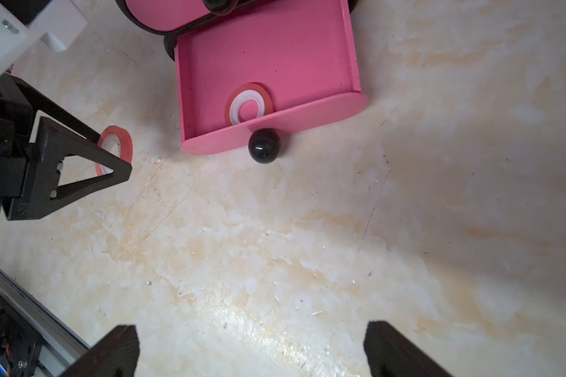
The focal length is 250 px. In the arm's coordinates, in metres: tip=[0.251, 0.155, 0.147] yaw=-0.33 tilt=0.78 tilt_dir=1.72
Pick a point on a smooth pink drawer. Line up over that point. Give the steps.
Smooth pink drawer: pixel (274, 60)
Spot straight below the gripper: (314, 296)
Gap right in the picture ≈ -0.024 m
Gap up in the picture ≈ 0.216 m
Picture right, in the arm's axes = (cos(yaw), sin(yaw)) = (cos(-0.33), sin(-0.33)) = (0.946, -0.324)
Picture up, in the arm's axes = (-sin(yaw), cos(yaw)) = (0.324, 0.946)
Move = gap right * picture right + gap up * picture up = -0.024 * (0.946, -0.324) + 0.216 * (0.324, 0.946) = (0.047, 0.212) m
Target = tip + move = (0.251, 0.155) + (0.047, 0.212) = (0.298, 0.367) m
Length of the move = sqrt(0.047^2 + 0.212^2) = 0.217 m
Lined up before moving (within 0.02 m)? 0.217 >= 0.02, so no
